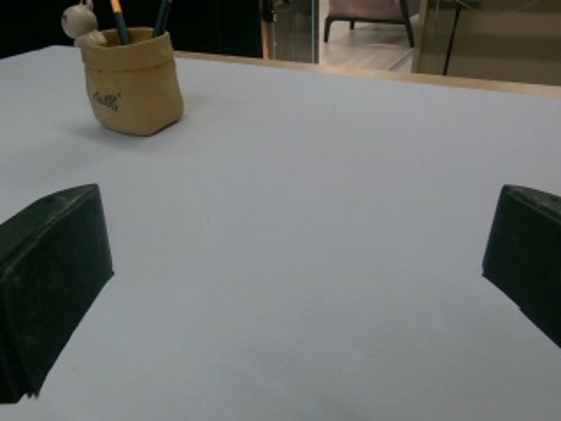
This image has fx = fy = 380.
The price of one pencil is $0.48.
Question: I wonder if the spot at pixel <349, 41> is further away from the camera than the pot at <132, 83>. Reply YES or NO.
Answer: YES

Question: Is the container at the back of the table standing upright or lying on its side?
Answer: It is standing upright.

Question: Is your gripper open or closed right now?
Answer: My gripper is open, with a wide gap between its two jaws.

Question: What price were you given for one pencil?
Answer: $0.48

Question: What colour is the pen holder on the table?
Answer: The pen holder is tan brown.

